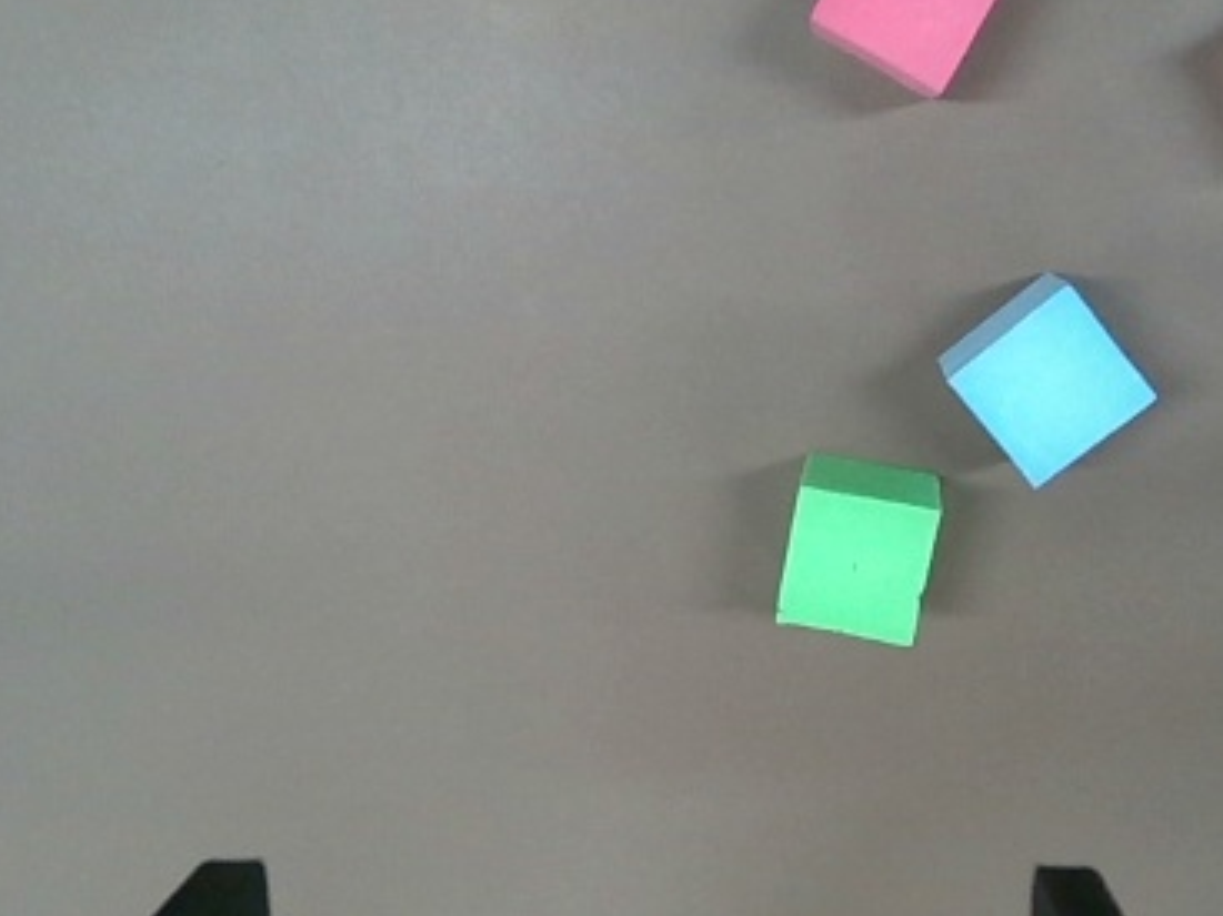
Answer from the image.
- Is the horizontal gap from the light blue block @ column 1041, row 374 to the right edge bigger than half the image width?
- no
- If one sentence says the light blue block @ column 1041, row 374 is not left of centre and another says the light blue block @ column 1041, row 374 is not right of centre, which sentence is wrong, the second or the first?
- the second
